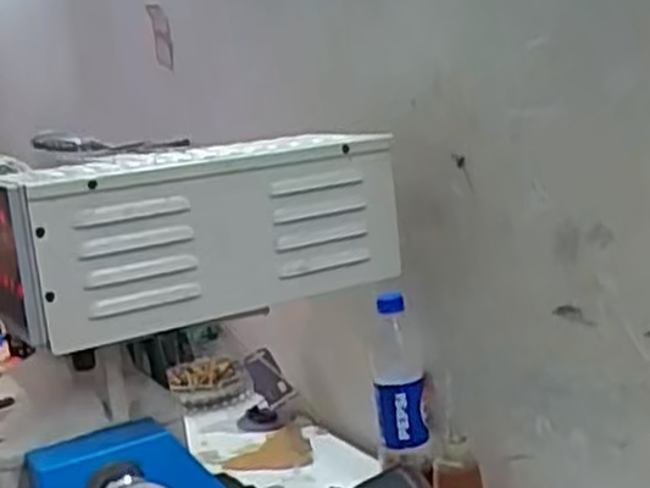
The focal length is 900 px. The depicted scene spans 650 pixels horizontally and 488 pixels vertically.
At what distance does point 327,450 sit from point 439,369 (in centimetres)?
27.0

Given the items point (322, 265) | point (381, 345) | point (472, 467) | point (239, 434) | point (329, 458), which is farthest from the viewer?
point (239, 434)

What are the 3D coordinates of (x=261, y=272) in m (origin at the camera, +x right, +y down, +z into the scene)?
(-0.053, 0.024, 0.752)

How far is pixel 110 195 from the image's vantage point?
27.62 inches

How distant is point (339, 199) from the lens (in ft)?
2.61

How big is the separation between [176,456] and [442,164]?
378mm

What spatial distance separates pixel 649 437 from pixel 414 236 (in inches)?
13.69

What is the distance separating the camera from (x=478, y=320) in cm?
87.8

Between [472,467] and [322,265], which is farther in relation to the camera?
[472,467]

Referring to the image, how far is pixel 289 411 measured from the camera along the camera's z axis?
4.089 ft

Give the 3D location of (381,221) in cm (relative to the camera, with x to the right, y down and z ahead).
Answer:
(5.1, -2.0, 80.8)

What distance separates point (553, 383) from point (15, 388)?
0.51 meters

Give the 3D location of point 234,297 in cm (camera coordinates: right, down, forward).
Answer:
(-7.5, 4.4, 74.9)

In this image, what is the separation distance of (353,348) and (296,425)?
0.968 ft

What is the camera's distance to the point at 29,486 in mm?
735

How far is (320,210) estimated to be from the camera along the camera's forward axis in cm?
78.8

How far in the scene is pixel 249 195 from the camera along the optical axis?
749 millimetres

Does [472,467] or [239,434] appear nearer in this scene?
[472,467]

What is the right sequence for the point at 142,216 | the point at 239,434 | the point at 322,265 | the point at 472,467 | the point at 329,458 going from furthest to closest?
the point at 239,434 > the point at 329,458 > the point at 472,467 > the point at 322,265 > the point at 142,216

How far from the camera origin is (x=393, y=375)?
96.9 centimetres

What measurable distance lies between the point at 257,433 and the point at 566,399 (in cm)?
54.3

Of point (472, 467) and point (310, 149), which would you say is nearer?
point (310, 149)

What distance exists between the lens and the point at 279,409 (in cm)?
124.6
